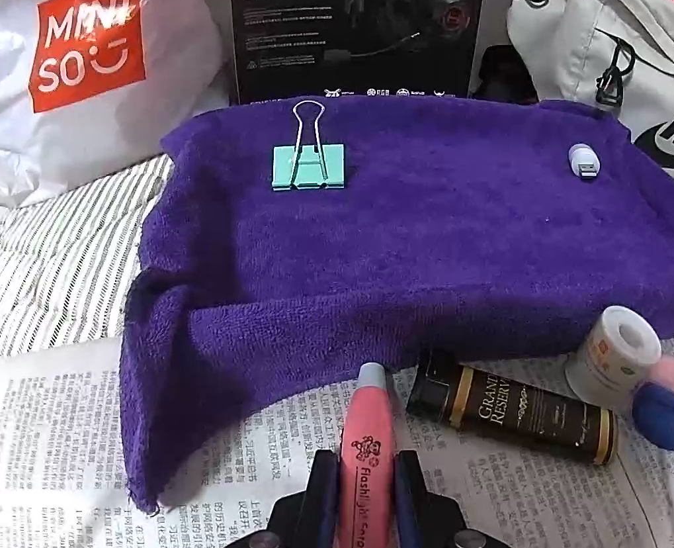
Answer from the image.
[request] Measure how far point (149,280) and point (647,402) are from each other.
A: 0.179 meters
B: 0.370 meters
[reply] A
[request] How far does the camera sit from point (153,493)?
A: 0.142 meters
B: 0.095 meters
[reply] B
[request] Which lies at the greater depth: point (122,174) or point (647,402)?
A: point (122,174)
B: point (647,402)
[reply] A
[request] For this image, determine the depth of point (460,30).
A: 0.305 meters
B: 0.124 meters
C: 0.194 meters
[reply] A
